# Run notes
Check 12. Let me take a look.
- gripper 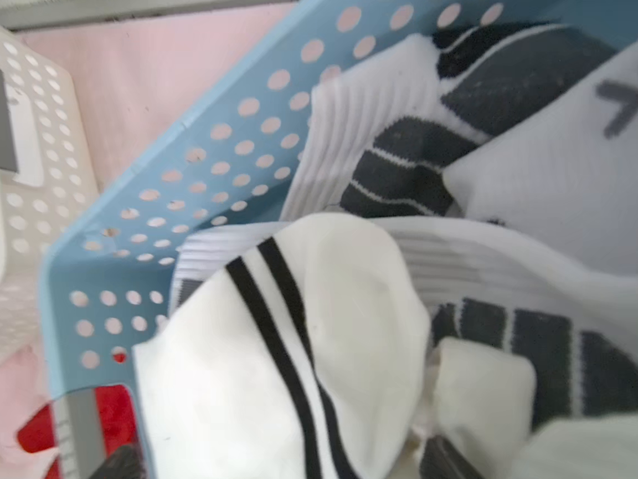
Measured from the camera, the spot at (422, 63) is 5 inches away.
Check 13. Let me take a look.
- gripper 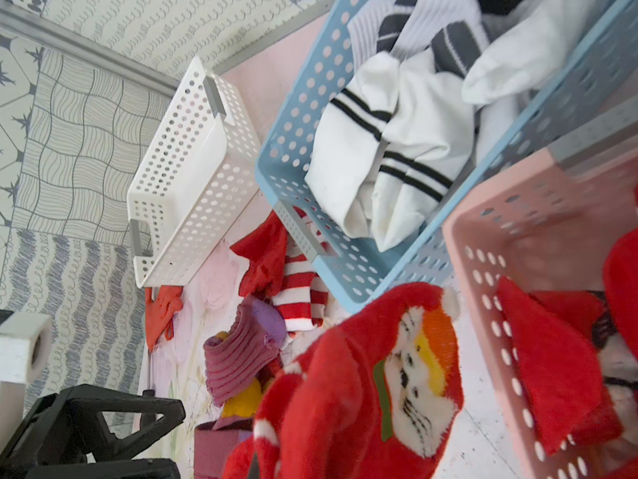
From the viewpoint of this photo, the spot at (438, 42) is 11 inches away.
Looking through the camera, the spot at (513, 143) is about 9 inches away.
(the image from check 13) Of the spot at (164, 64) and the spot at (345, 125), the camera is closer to the spot at (345, 125).
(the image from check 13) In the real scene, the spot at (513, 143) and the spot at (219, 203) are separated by 15 inches, point to point.
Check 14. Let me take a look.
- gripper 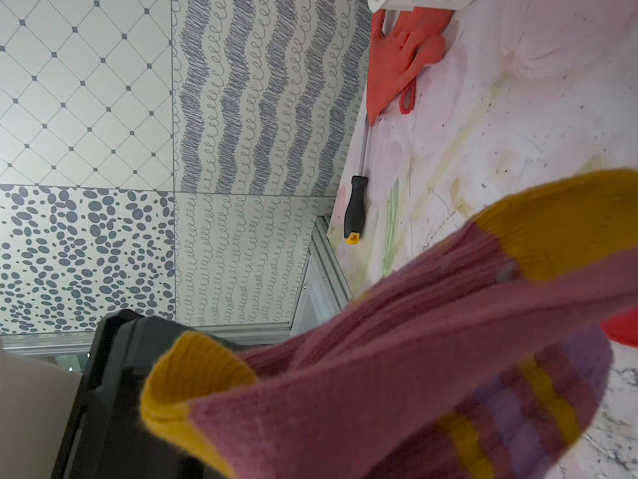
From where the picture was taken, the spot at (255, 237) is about 27 inches away.
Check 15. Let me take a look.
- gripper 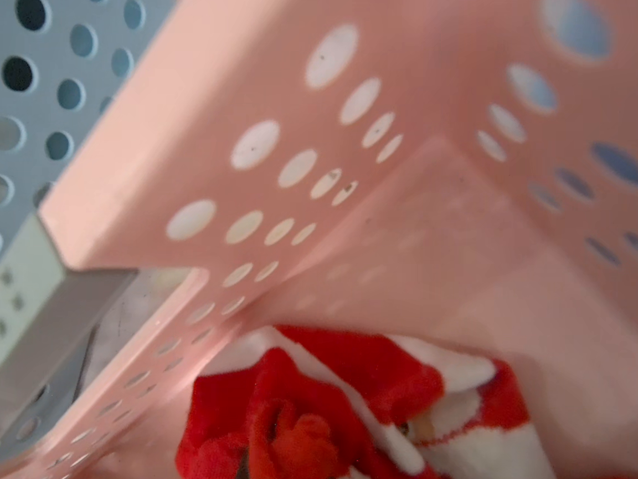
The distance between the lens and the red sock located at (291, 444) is 3 inches.
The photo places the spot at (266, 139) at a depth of 2 inches.
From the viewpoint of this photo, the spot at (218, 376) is 4 inches away.
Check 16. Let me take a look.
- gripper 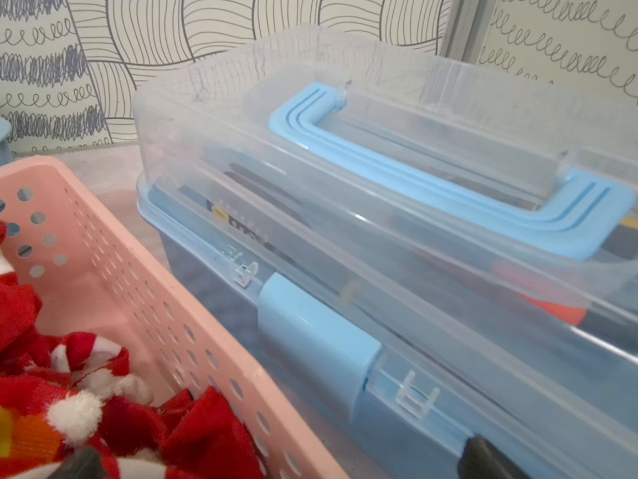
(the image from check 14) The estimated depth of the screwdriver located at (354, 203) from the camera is 20 inches.
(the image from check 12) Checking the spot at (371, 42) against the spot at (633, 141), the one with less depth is the spot at (633, 141).
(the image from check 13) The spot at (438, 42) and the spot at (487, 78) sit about 3 inches from each other.
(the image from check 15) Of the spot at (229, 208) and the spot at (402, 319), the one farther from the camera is the spot at (402, 319).
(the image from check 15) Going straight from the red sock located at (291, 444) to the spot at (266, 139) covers 2 inches.
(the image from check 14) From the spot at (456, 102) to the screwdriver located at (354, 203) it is 7 inches.
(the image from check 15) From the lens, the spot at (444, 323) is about 4 inches away.
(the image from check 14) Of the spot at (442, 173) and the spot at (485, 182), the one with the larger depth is the spot at (442, 173).
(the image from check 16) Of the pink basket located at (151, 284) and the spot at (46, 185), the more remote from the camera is the spot at (46, 185).
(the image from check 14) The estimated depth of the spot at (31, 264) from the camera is 23 inches.
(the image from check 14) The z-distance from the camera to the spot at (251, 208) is 25 inches.
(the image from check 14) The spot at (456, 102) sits 14 inches from the camera.
